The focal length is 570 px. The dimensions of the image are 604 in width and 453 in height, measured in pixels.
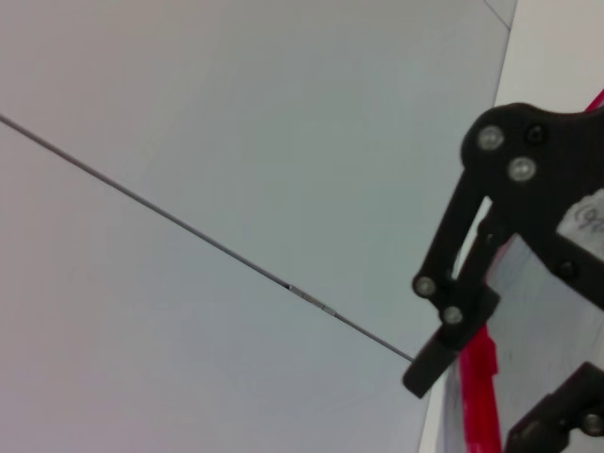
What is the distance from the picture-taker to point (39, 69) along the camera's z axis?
12.71 inches

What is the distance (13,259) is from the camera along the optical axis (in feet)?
0.995

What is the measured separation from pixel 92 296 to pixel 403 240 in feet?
0.865

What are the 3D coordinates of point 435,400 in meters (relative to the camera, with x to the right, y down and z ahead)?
(0.115, 0.142, 0.477)

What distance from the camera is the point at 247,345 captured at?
38.0 centimetres

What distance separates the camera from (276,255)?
1.326 ft

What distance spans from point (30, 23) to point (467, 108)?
401mm

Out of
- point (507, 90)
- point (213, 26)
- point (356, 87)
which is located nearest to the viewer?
point (213, 26)

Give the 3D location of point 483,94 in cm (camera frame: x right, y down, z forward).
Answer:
(19.2, -13.7, 59.2)

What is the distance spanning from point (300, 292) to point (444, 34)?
1.025 feet

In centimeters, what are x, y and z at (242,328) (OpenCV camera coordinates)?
(-3.5, 6.6, 37.9)

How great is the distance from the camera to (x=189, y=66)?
1.253 ft

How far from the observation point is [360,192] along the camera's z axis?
1.523 feet

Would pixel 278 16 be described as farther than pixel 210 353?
Yes

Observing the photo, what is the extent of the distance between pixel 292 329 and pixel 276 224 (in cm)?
7.5

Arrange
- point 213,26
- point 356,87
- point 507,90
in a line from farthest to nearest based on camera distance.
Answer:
point 507,90
point 356,87
point 213,26

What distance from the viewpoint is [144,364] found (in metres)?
0.337

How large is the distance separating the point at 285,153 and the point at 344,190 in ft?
0.202

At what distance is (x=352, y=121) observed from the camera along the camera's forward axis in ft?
1.540

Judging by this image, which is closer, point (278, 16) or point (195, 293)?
point (195, 293)

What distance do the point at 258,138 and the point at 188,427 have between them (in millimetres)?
197

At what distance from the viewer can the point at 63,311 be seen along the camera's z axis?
314 mm

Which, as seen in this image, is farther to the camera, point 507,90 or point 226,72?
point 507,90
